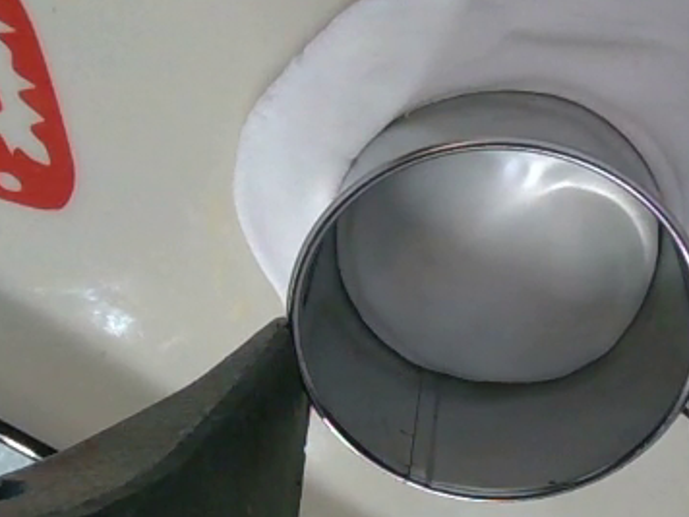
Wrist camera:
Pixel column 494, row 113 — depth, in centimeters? around 13.7 cm
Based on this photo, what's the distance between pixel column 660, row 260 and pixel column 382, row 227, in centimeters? around 5.2 cm
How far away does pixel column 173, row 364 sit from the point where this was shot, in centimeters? around 18.8 cm
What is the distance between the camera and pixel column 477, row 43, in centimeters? around 13.6 cm
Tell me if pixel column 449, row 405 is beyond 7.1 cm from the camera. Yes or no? yes
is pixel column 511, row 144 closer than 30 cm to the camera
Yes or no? yes
